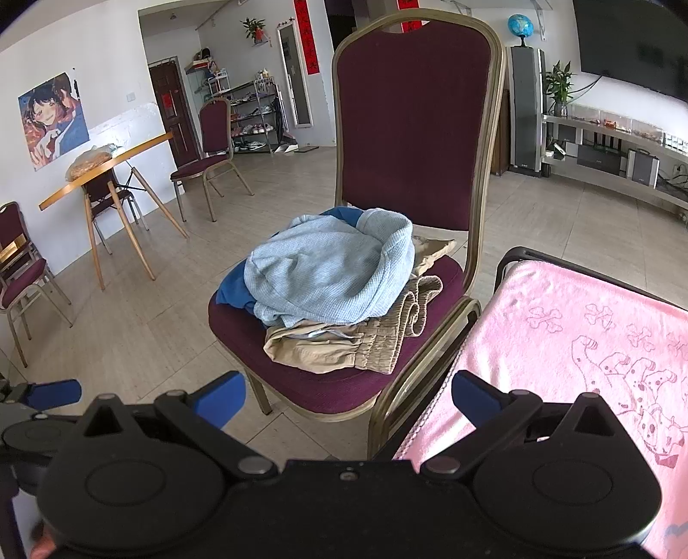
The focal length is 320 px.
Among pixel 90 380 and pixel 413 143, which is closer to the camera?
pixel 413 143

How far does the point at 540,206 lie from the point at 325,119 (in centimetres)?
259.3

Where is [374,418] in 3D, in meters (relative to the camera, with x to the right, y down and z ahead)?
(0.031, 0.164, 0.409)

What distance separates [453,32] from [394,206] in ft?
1.221

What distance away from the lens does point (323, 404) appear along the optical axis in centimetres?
37.6

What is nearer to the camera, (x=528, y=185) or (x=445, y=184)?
(x=445, y=184)

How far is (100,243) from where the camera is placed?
2.431 meters

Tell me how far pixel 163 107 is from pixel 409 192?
16.684 ft

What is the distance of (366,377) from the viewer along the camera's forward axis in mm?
380

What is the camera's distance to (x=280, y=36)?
108.80 inches

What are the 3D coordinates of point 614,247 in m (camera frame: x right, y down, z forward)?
(1.335, -0.249, 1.205)

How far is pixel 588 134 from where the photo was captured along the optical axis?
1.540m

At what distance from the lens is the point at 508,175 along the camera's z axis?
200.9cm

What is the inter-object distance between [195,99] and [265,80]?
1.656 meters

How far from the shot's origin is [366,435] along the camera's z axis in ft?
2.437

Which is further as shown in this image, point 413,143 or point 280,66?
point 280,66

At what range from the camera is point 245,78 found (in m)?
3.504

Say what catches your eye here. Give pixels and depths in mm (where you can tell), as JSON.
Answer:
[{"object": "pink printed cloth", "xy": [568, 344], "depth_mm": 411}, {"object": "maroon chair", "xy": [318, 387], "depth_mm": 374}, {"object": "wooden trestle table", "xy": [108, 168]}, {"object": "dark blue garment", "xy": [234, 293], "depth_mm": 479}]
